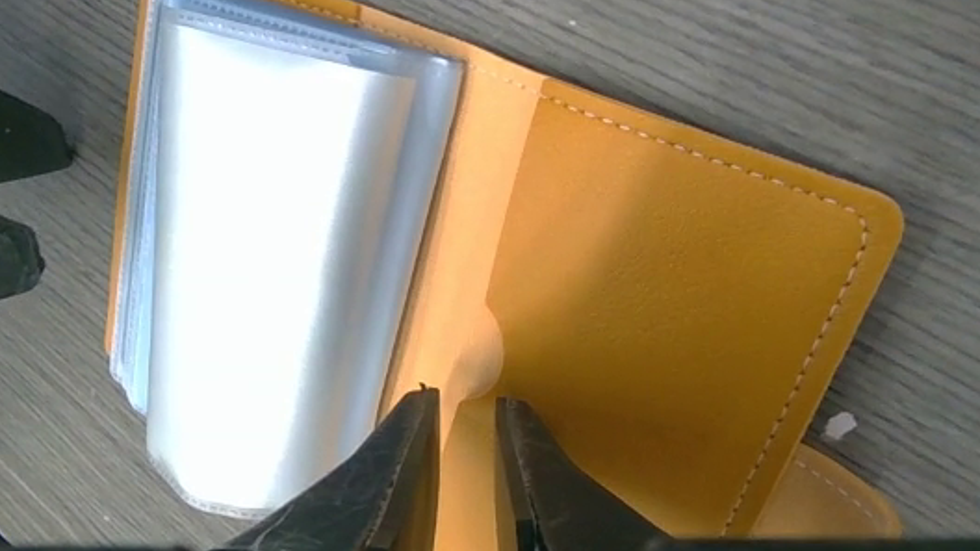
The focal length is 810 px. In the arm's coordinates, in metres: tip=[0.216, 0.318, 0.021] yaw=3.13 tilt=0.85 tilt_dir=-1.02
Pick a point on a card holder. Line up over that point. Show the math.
Card holder: pixel (654, 264)
Going straight down, the gripper lands at: (471, 409)
Error right in the picture: about 0.035 m
Error up in the picture: about 0.030 m
Picture right, in the arm's axes = (cos(yaw), sin(yaw)) = (cos(3.13), sin(3.13)) = (-1.000, 0.012)
Picture up, in the arm's axes = (-sin(yaw), cos(yaw)) = (-0.012, -1.000)
Move = error right * picture right + error up * picture up = 0.035 * (-1.000, 0.012) + 0.030 * (-0.012, -1.000) = (-0.035, -0.030) m
New position = tip + move = (0.216, 0.318) + (-0.035, -0.030) = (0.181, 0.288) m
Length of the move = sqrt((-0.035)^2 + (-0.030)^2) = 0.046 m
Lined up to begin with (within 0.02 m)? 0.046 >= 0.02, so no
